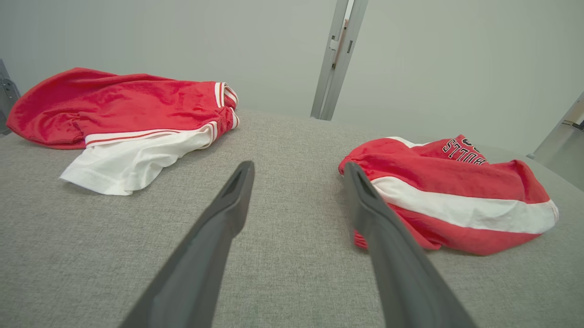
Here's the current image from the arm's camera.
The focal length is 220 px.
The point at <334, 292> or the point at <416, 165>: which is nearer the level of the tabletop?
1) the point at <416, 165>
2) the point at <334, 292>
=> 2
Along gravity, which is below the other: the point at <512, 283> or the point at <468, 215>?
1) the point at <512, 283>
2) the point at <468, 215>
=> 1
